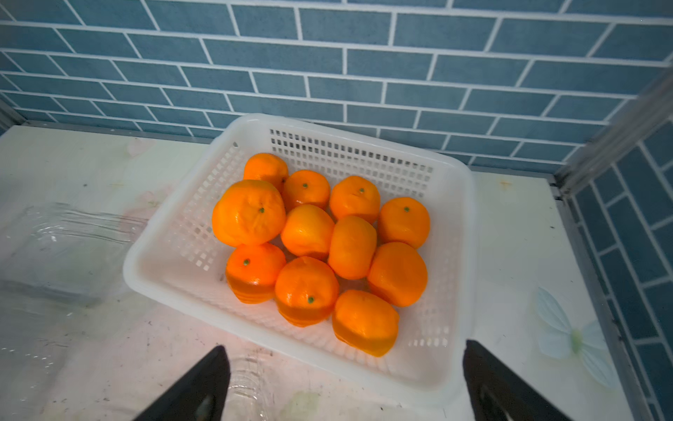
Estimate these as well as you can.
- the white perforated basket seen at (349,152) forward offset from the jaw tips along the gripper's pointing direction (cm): 29.5
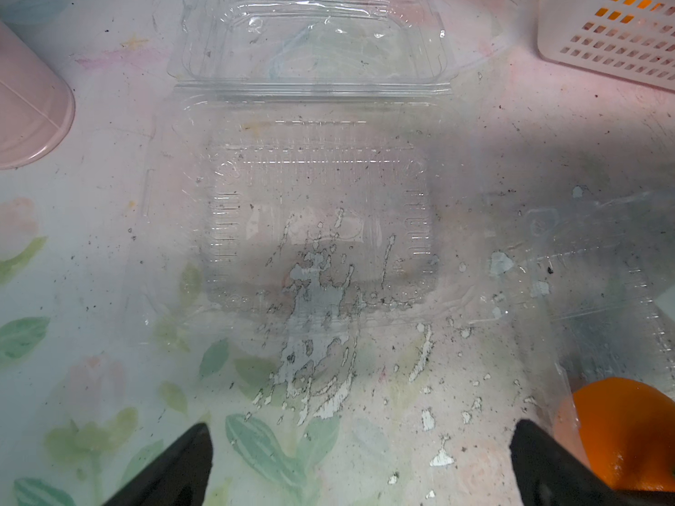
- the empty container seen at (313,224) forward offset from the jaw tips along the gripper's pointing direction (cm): 16.3
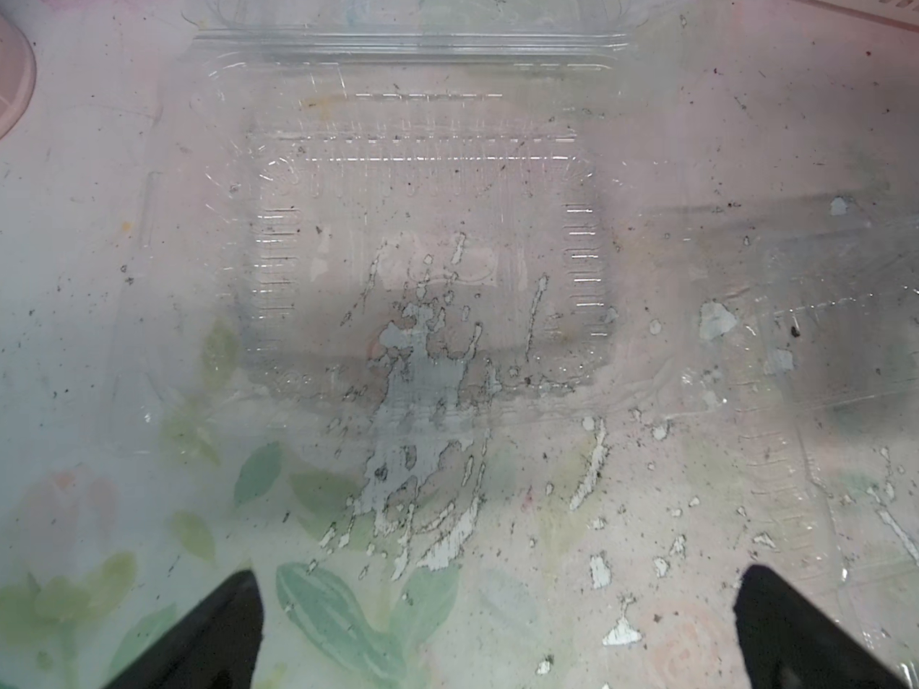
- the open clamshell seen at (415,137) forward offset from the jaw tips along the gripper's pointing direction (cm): 20.3
